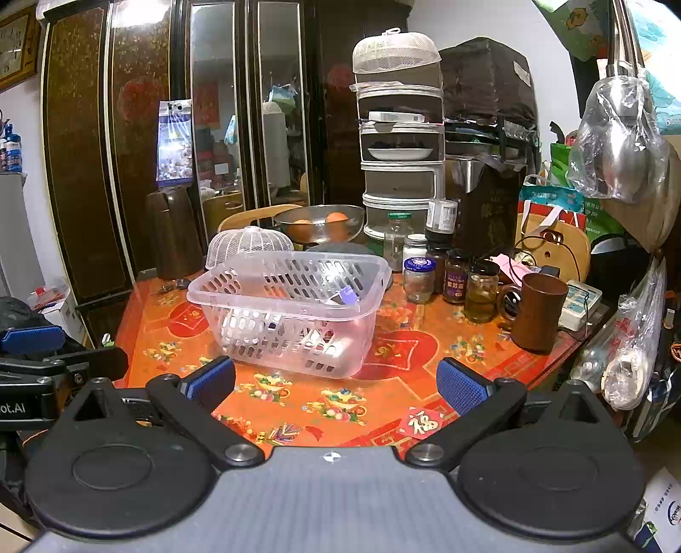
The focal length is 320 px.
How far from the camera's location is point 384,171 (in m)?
0.787

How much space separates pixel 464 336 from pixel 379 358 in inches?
6.42

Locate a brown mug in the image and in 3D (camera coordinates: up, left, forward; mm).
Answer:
(536, 312), at (-47, -317, 431)

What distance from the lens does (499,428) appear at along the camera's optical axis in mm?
62

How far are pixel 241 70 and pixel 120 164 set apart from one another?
670mm

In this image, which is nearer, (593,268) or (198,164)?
(593,268)

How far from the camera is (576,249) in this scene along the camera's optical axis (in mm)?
776

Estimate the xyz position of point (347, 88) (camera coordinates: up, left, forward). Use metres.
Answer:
(0.990, -0.049, 1.391)

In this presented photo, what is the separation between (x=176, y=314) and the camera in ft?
2.134

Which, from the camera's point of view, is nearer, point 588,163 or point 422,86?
point 588,163

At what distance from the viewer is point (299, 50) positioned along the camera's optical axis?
120.2 centimetres

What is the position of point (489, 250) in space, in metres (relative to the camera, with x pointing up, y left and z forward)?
(0.076, -0.346, 0.659)

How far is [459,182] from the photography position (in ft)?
2.046

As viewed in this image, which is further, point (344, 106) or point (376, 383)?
point (344, 106)

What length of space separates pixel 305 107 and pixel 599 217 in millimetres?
1316

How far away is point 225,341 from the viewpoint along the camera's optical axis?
47.1 centimetres

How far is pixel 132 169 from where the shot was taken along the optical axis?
1.052 m

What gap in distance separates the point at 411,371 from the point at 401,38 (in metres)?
0.759
